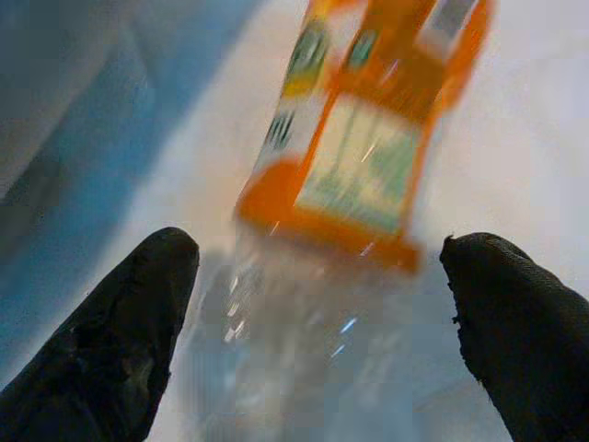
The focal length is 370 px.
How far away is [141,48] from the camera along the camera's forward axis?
0.145m

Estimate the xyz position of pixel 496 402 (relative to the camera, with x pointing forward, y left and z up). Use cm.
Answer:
(7.7, -4.2, -3.8)

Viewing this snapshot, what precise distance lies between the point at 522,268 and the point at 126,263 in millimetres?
82

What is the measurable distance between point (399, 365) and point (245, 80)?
114 millimetres

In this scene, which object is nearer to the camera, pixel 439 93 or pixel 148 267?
pixel 148 267

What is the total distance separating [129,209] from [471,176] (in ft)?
0.400

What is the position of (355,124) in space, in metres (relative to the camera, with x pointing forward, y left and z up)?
(0.104, -0.017, 0.026)

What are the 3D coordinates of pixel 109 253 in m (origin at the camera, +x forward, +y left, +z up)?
(0.126, 0.062, -0.012)

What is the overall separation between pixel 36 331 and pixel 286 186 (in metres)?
0.094

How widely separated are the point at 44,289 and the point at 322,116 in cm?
10.6

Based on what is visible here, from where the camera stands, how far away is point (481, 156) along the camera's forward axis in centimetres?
13.5

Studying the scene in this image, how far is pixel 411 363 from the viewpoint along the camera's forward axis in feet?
0.372

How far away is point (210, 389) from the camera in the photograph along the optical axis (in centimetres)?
11.5

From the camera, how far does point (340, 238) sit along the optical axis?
0.307 feet

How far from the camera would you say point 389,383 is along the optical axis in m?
0.113

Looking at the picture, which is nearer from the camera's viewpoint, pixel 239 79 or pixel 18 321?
pixel 18 321

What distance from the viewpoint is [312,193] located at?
98 mm

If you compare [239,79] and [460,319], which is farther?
[239,79]

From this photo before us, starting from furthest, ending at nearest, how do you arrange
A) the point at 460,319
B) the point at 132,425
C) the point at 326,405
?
the point at 326,405 > the point at 460,319 > the point at 132,425

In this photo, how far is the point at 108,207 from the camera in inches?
5.19

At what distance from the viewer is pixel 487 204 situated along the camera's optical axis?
0.129 meters

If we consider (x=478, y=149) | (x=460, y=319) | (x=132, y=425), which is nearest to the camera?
(x=132, y=425)
